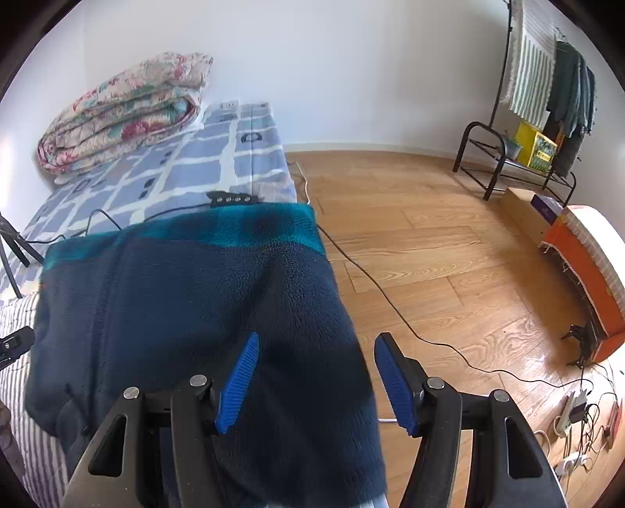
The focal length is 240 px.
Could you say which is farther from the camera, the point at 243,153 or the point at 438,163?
the point at 438,163

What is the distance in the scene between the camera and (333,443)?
0.275 ft

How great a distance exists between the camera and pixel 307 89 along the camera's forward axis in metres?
1.045

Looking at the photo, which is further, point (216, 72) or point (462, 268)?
point (216, 72)

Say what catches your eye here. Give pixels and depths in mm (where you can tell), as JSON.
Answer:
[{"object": "folded floral quilt", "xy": [125, 110]}, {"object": "clothes rack", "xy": [547, 98]}, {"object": "blue checked sheet", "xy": [219, 156], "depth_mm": 449}]

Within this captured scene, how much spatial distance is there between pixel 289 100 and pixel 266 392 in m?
1.375

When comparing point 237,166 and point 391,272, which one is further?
point 391,272

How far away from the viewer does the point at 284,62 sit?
89.9 centimetres

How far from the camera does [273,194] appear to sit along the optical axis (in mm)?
325

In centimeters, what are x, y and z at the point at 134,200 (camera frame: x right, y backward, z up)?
(-33.2, -34.2, 12.7)

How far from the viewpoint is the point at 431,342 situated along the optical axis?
0.507 metres

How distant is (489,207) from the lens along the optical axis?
1006mm

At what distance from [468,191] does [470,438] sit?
121.2 centimetres

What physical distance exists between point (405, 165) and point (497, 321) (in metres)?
0.984

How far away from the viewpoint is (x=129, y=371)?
0.095 meters

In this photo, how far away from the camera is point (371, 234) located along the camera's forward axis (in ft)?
2.496

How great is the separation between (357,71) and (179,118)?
1027 millimetres

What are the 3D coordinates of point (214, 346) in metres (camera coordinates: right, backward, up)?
(-0.051, -0.112, -0.039)
